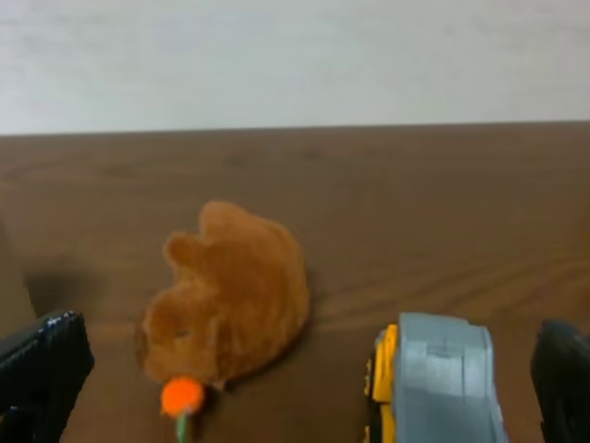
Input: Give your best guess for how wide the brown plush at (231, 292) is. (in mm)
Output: 87 mm
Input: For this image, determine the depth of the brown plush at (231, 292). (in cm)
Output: 26.3 cm
